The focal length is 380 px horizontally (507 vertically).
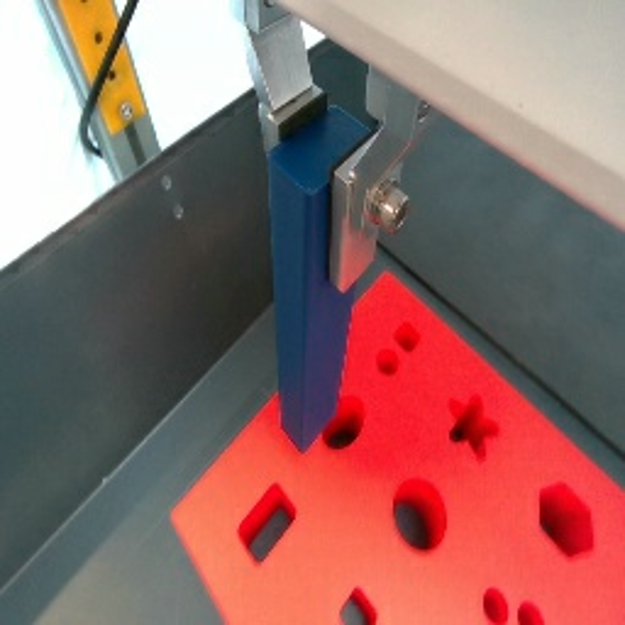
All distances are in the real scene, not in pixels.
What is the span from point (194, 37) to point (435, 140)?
23.6 cm

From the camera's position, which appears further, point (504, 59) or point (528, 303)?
point (528, 303)

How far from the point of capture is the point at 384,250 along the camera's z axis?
0.419m

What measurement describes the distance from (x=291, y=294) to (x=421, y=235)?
27.6 cm

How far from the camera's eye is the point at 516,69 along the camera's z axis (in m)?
0.063

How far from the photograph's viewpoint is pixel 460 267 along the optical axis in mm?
373

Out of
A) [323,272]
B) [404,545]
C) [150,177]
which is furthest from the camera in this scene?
[150,177]

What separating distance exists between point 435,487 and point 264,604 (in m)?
0.125

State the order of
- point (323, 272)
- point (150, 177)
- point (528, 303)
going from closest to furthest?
point (323, 272), point (150, 177), point (528, 303)

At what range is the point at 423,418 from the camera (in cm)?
28.1

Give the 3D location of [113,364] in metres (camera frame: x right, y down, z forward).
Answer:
(-0.148, 0.030, 0.292)

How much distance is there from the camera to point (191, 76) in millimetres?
335

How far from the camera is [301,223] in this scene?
125mm

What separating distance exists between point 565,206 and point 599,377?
4.40 inches

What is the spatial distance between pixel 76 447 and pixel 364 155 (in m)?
0.286

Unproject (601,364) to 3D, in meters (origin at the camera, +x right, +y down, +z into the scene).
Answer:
(0.247, 0.033, 0.315)

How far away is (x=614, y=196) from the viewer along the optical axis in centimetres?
6.0

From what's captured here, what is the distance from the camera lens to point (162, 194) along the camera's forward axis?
0.923ft

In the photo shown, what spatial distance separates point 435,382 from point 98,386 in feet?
0.849

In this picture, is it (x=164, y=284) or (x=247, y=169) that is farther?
(x=247, y=169)

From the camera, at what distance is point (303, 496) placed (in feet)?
0.849

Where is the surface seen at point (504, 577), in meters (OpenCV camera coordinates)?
(0.123, 0.123, 0.234)

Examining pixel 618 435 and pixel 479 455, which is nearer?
pixel 479 455
